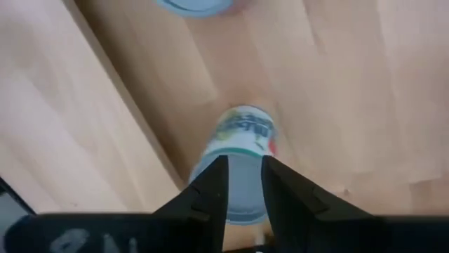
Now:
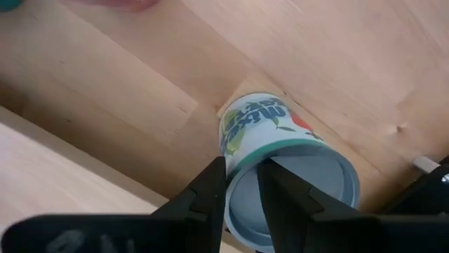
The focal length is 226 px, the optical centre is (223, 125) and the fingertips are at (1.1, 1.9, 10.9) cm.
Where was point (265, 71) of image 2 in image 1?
[275, 97]
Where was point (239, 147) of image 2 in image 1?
[227, 140]
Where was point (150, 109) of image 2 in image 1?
[183, 82]
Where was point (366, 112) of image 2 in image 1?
[330, 167]
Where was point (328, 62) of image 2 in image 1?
[320, 118]
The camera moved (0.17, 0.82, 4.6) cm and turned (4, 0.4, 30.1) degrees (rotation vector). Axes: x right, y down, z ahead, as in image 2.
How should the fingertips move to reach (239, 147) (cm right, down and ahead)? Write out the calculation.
Same point in image 1: (227, 140)
Lens distortion: small
Corrected for the turn = (227, 140) rotated by (-4, -0.4, -30.1) degrees = (237, 152)
Shift in y = 152 - 147 = 5 px, too small to triangulate
Depth ~ 10.1 cm
Right of the camera = (x - centre x) * depth / focal length = (239 - 223) * 10.1 / 226 = 0.7 cm
Down from the camera = (y - centre y) * depth / focal length = (147 - 125) * 10.1 / 226 = 1.0 cm
From the fingertips = (right, down, depth) - fingertips = (0.7, 1.0, 10.1) - (1.1, 1.9, 10.9) = (-0.4, -0.9, -0.8) cm
Is that point where the fingertips would close? maybe
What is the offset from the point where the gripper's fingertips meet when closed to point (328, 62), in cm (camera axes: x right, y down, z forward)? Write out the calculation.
Same point in image 1: (320, 118)
Lens distortion: small
Corrected for the turn = (320, 118) rotated by (-4, -0.4, -30.1) degrees = (305, 86)
Shift in y = 86 - 62 = 24 px
Pixels from centre = 86 - 125 = -39 px
Depth = (focal length * move down - pixels from centre * move ahead) / shift = (226 * 0.82 - (-39) * 4.6) / 24 = (185.32 - (-179.4)) / 24 = 364.72 / 24 = 15.2 cm
Right of the camera = (x - centre x) * depth / focal length = (328 - 223) * 15.2 / 226 = 7.1 cm
Down from the camera = (y - centre y) * depth / focal length = (62 - 125) * 15.2 / 226 = -4.2 cm
From the fingertips = (right, down, depth) - fingertips = (7.1, -4.2, 15.2) - (1.1, 1.9, 10.9) = (6.0, -6.1, 4.3) cm
Is that point where the fingertips would close? no
